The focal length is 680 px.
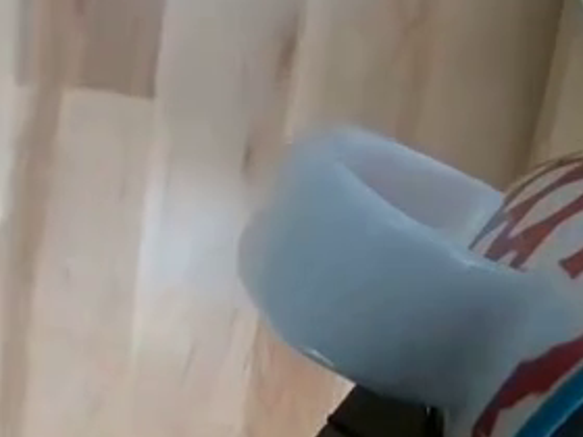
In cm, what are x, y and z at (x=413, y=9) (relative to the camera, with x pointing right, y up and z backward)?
(4.1, 7.0, -22.6)

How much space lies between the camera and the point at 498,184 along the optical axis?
23.8cm

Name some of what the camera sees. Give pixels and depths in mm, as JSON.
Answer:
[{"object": "white handle", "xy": [367, 271], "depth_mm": 95}]

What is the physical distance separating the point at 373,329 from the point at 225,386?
0.564 feet

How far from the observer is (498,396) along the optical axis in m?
0.07

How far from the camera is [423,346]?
0.295ft

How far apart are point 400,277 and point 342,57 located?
150 mm

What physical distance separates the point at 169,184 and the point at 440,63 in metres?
0.10

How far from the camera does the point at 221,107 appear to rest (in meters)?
0.23

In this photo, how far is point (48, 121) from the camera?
23.5 centimetres

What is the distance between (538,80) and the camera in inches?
9.09

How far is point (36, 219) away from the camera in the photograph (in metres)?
0.24

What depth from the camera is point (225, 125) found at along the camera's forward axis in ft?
0.77

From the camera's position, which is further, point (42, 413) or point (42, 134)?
point (42, 413)

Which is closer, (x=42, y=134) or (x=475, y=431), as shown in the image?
(x=475, y=431)

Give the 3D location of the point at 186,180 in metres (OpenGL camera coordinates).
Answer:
(-0.035, 0.013, -0.239)

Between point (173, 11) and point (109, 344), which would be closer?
point (173, 11)

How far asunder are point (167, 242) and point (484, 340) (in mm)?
171
